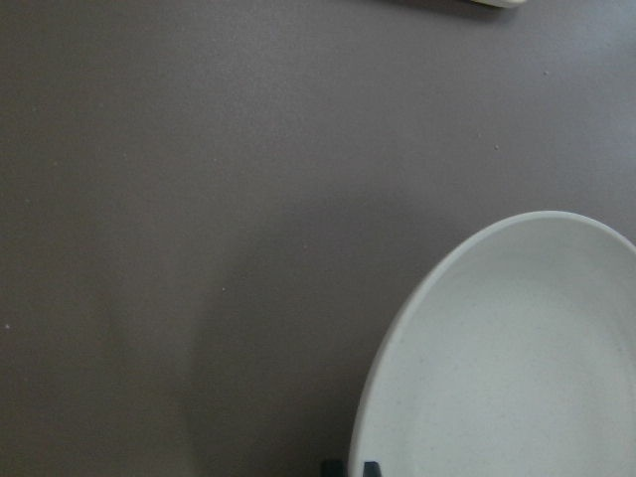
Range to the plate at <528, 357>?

8.5 inches

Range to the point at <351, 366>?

8.5 inches

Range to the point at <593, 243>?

8.4 inches

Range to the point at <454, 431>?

7.7 inches

